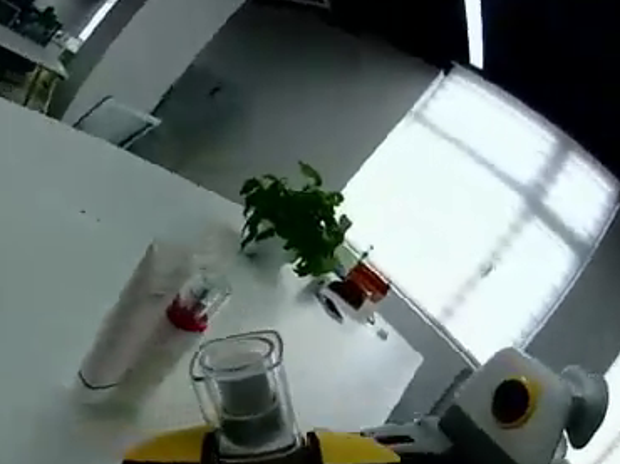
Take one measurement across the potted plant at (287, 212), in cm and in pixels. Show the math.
True size ≈ 35.5 cm
Opposite edges: (240, 190), (342, 237)
Apparent size = sqrt((342 - 240)^2 + (237 - 190)^2) = 112 px
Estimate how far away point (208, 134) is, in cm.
321.4
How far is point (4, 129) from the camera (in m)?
0.614
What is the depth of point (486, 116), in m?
2.125
